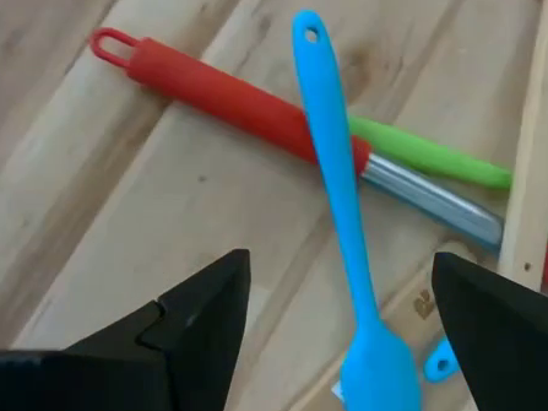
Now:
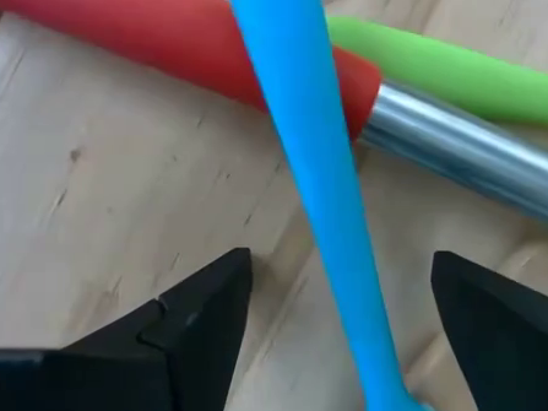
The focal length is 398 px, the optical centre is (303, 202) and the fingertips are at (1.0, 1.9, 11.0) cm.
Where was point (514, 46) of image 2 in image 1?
[440, 135]
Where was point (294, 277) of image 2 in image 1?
[316, 254]
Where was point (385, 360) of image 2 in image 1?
[370, 303]
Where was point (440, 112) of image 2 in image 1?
[400, 168]
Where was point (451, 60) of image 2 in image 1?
[407, 142]
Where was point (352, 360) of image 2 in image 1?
[351, 302]
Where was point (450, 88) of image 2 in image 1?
[406, 157]
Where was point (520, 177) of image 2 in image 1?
[441, 205]
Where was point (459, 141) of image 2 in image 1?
[410, 184]
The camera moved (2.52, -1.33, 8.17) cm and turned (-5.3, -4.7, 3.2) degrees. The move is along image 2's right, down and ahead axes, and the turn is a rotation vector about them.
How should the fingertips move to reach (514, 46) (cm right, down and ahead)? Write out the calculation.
Same point in image 1: (440, 135)
Lens distortion: small
With the camera's turn undone = (440, 135) rotated by (5.3, 4.7, -3.2) degrees = (476, 85)
Disparity in y = 85 - 46 = 39 px
Pixels from centre = 85 - 202 = -117 px
Depth = (focal length · move down - pixels from centre · move ahead) / disparity = (398 · (-1.33) - (-117) · 8.17) / 39 = (-529.34 - (-955.89)) / 39 = 426.55 / 39 = 10.9 cm
Right of the camera = (x - centre x) · depth / focal length = (514 - 303) · 10.9 / 398 = 5.8 cm
Down from the camera = (y - centre y) · depth / focal length = (46 - 202) · 10.9 / 398 = -4.3 cm
From the fingertips = (right, down, depth) - fingertips = (5.8, -4.3, 10.9) - (1.0, 1.9, 11.0) = (4.8, -6.2, -0.1) cm
Would the fingertips close on that exact spot? no
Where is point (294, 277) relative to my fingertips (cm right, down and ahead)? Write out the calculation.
Same point in image 1: (316, 254)
Lens distortion: small
With the camera's turn undone = (316, 254) rotated by (5.3, 4.7, -3.2) degrees = (350, 215)
Disparity in y = 215 - 277 = -62 px
Pixels from centre = 215 - 202 = 13 px
Depth = (focal length · move down - pixels from centre · move ahead) / disparity = (398 · (-1.33) - 13 · 8.17) / (-62) = (-529.34 - 106.21) / (-62) = -635.55 / (-62) = 10.3 cm
Right of the camera = (x - centre x) · depth / focal length = (294 - 303) · 10.3 / 398 = -0.2 cm
Down from the camera = (y - centre y) · depth / focal length = (277 - 202) · 10.3 / 398 = 1.9 cm
From the fingertips = (right, down, depth) - fingertips = (-0.2, 1.9, 10.3) - (1.0, 1.9, 11.0) = (-1.2, 0.0, -0.7) cm
Would the fingertips close on that exact spot? yes
